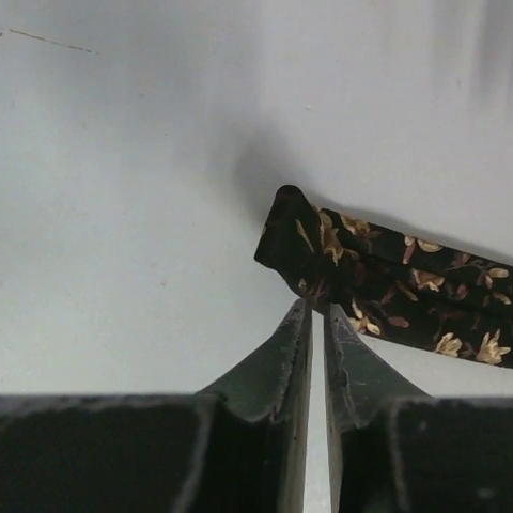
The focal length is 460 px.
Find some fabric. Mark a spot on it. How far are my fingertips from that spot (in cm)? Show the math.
Where the fingertips would meet: at (314, 312), depth: about 14.9 cm
Fabric: at (433, 298), depth: about 26.7 cm
Ahead = object depth - fingertip depth = 26.7 - 14.9 = 11.8 cm
Right of the fingertips: about 6.7 cm
Down from the fingertips: about 0.6 cm
Straight-line distance = sqrt(ahead^2 + right^2 + down^2) = sqrt(11.8^2 + 6.7^2 + 0.6^2) = 13.6 cm
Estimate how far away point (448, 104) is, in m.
0.264
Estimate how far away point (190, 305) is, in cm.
19.6
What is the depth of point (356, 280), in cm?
22.1
